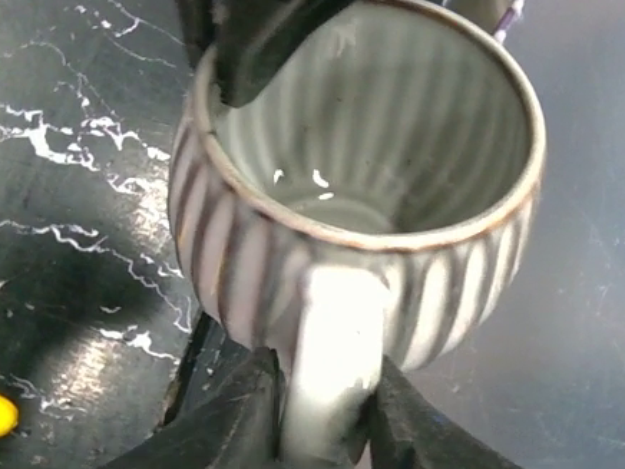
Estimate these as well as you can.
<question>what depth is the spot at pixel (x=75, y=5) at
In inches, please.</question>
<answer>In camera coordinates, the spot at pixel (x=75, y=5) has a depth of 13.0 inches.</answer>
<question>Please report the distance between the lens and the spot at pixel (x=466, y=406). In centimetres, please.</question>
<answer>In this image, the depth of the spot at pixel (x=466, y=406) is roughly 43.4 centimetres.</answer>
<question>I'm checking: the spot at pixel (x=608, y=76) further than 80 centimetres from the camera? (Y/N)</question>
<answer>N</answer>
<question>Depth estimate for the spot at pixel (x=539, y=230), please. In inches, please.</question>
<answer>Along the camera's viewing axis, the spot at pixel (x=539, y=230) is 19.7 inches out.</answer>
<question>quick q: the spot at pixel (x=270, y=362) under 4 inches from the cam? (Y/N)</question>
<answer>N</answer>
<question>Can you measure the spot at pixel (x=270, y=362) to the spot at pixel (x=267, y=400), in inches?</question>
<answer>The distance separating the spot at pixel (x=270, y=362) and the spot at pixel (x=267, y=400) is roughly 0.6 inches.</answer>
